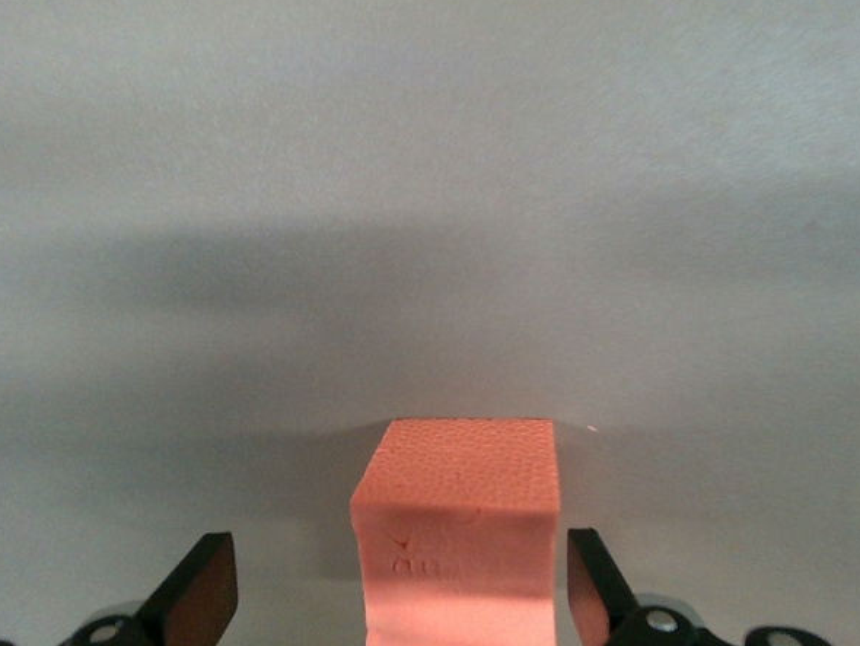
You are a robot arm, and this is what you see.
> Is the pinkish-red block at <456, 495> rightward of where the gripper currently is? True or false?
True
